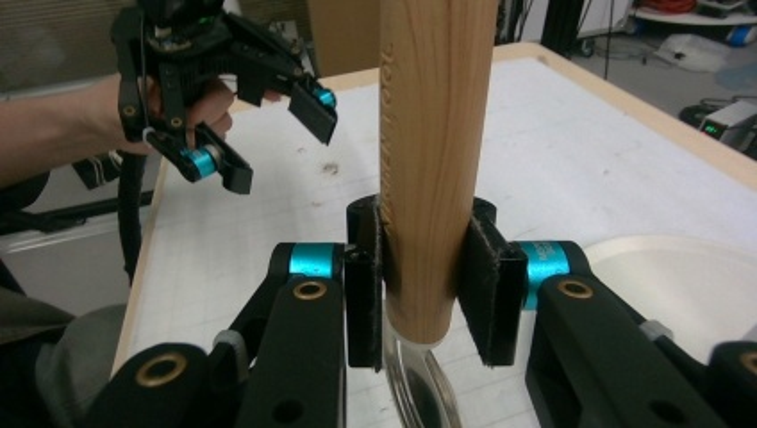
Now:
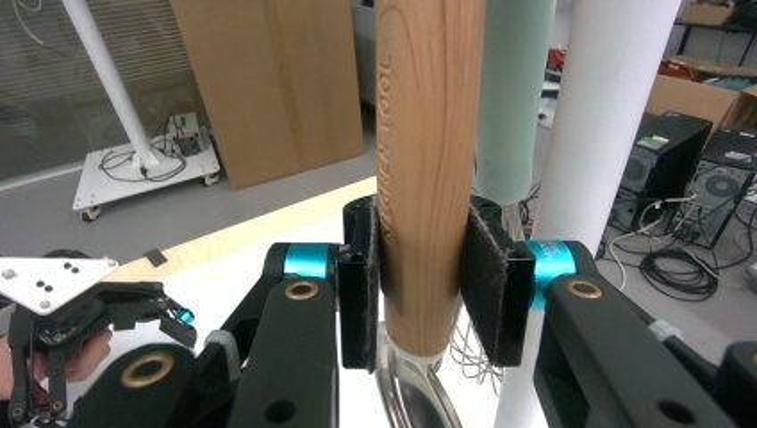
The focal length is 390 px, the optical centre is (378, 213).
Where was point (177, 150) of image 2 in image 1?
hidden
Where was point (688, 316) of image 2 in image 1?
out of view
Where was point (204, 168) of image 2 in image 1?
hidden
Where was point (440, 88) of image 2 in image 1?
moved
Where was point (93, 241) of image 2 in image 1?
hidden
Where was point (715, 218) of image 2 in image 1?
out of view
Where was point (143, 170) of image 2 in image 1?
hidden
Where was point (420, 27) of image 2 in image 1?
moved
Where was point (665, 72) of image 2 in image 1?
out of view
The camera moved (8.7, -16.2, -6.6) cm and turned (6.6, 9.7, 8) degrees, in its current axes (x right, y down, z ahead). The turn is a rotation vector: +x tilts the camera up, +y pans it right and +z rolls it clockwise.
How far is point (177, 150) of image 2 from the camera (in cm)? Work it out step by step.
In image 1: hidden, so can't triangulate
Estimated depth ≈ 213.7 cm
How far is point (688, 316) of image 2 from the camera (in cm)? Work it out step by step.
In image 1: out of view, so can't triangulate
Estimated depth ≈ 120.2 cm
